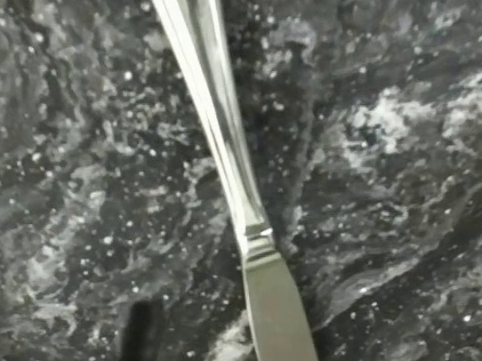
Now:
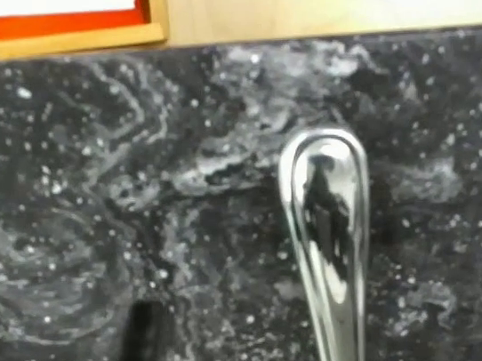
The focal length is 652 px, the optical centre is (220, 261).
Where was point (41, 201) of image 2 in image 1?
out of view
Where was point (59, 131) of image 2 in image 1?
out of view
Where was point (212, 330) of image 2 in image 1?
[96, 90]
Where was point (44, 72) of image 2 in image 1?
out of view
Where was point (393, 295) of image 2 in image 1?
[257, 36]
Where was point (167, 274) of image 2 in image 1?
[43, 37]
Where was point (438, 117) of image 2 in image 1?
out of view
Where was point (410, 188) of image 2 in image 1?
out of view
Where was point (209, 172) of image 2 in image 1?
out of view
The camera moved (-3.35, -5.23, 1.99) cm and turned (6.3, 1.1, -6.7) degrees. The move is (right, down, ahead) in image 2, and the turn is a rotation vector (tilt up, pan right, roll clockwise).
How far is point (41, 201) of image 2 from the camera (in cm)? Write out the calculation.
In image 1: out of view, so can't triangulate
Depth ≈ 16.3 cm
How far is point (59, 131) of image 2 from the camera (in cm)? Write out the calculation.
In image 1: out of view, so can't triangulate
Depth ≈ 15.8 cm
